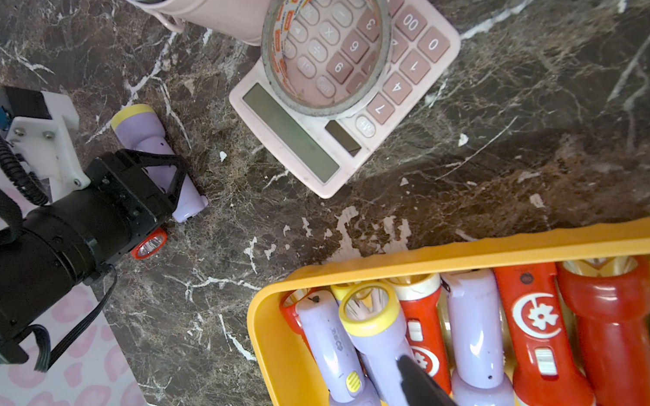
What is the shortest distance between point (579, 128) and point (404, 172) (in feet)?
0.389

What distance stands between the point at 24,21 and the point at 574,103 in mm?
666

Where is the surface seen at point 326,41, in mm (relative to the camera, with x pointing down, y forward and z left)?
(-118, 237, 0)

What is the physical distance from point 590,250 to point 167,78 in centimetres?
39.4

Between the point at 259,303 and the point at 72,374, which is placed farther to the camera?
the point at 72,374

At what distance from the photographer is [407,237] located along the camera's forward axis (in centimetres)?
25.9

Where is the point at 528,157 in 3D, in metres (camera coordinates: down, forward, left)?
(-0.031, 0.230, -0.149)

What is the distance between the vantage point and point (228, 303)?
331 mm

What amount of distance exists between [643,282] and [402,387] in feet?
0.640

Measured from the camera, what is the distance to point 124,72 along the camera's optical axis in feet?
1.148

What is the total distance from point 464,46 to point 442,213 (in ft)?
0.391

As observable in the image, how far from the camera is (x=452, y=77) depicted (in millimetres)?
239

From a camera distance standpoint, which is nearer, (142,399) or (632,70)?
(632,70)

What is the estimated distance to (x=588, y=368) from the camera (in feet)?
0.714

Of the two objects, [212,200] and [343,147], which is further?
[212,200]

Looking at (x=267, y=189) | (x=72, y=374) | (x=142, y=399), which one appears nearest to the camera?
(x=267, y=189)

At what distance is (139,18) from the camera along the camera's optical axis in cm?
33.8

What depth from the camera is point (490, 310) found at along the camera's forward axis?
22.4 centimetres

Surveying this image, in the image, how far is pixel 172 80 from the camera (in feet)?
1.077

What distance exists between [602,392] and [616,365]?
0.97 inches

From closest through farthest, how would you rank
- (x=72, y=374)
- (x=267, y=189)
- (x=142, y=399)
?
(x=267, y=189) → (x=72, y=374) → (x=142, y=399)

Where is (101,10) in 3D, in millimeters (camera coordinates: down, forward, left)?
(-225, 357, 282)

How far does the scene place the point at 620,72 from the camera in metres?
0.213
